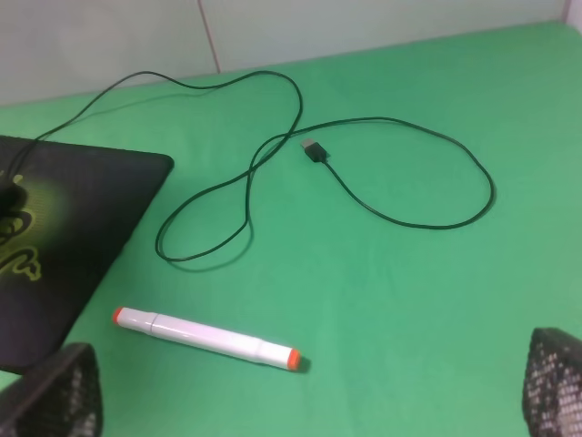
Kindly provide the distance between the surface at <324, 178> and the surface at <549, 52>.
Roughly 328 millimetres

between the surface at <324, 178> and the surface at <320, 286> which is further from camera
The surface at <324, 178>

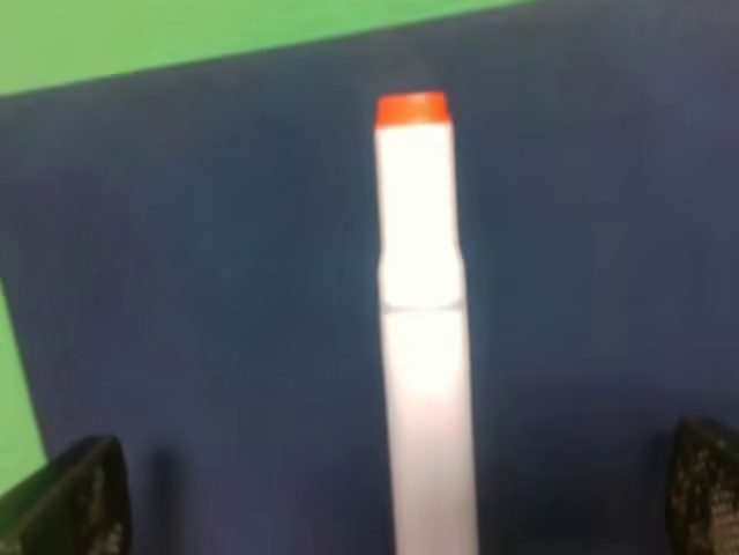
Kindly provide the distance between the surface at <127, 429> and the surface at <159, 517>.
Roughly 21 millimetres

between the surface at <5, 441> and the surface at <40, 282> which is further from camera
The surface at <5, 441>

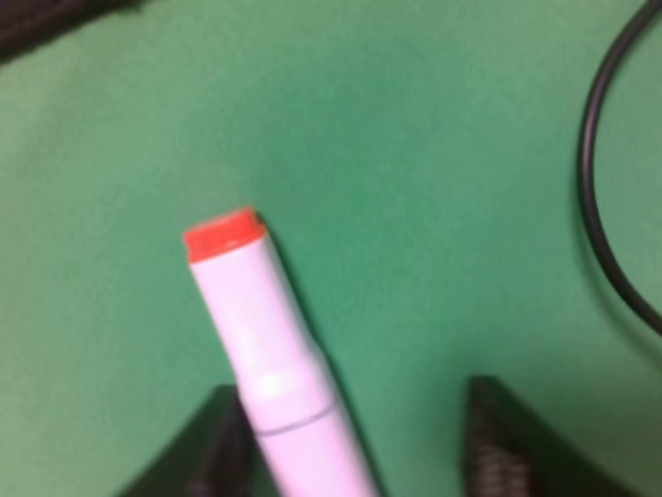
Kindly provide the distance between the surface at <10, 341> and the surface at <204, 257>.
Roughly 47 millimetres

between the surface at <605, 401> and the surface at <204, 257> which is further from camera
The surface at <605, 401>

